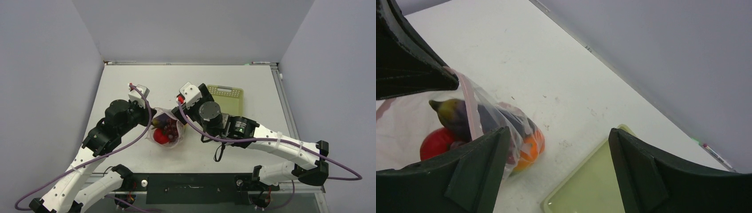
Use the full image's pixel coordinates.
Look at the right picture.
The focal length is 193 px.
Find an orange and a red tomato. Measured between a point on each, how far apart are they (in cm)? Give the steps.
Orange: pixel (531, 146), depth ~ 37.6 cm
Red tomato: pixel (437, 143), depth ~ 28.1 cm
Difference in the image plane ~ 12.8 cm
Depth difference = 37.6 - 28.1 = 9.5 cm
Total distance = sqrt(difference in the image plane**2 + depth difference**2) = sqrt(12.8**2 + 9.5**2) = 15.9 cm
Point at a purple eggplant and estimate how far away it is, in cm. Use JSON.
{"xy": [454, 112], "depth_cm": 26.3}
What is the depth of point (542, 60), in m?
0.63
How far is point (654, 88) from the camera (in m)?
0.70
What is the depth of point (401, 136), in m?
0.41
